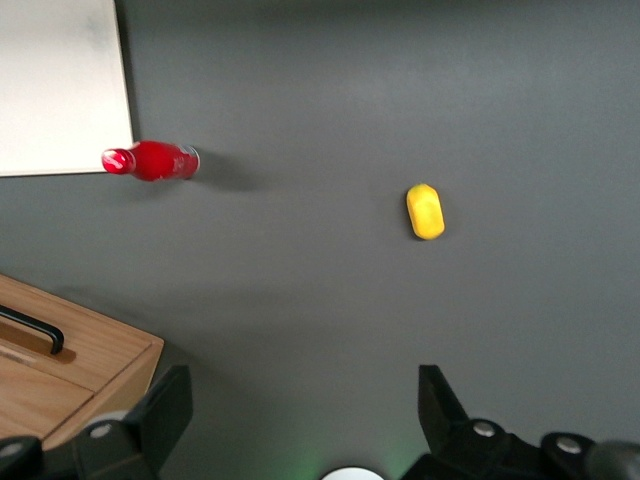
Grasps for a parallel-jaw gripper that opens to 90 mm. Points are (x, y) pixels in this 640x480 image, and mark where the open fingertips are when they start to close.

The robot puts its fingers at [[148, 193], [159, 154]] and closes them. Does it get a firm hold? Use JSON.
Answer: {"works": false, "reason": "misses"}

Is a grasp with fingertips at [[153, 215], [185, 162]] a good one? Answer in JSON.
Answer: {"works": false, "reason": "misses"}

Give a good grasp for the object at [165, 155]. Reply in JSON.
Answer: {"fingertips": [[135, 139], [139, 184]]}

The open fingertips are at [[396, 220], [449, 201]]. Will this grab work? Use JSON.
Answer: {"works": true}

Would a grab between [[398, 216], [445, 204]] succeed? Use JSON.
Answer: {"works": true}

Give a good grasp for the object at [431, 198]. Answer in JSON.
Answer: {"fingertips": [[402, 216], [442, 206]]}

